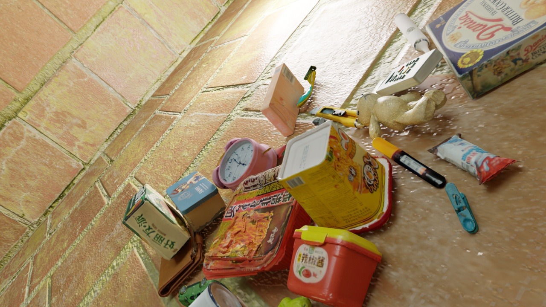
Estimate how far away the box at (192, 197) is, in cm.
82.1
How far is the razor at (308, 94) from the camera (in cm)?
86.4
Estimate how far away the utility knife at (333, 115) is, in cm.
72.1
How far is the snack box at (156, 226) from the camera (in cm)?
80.9
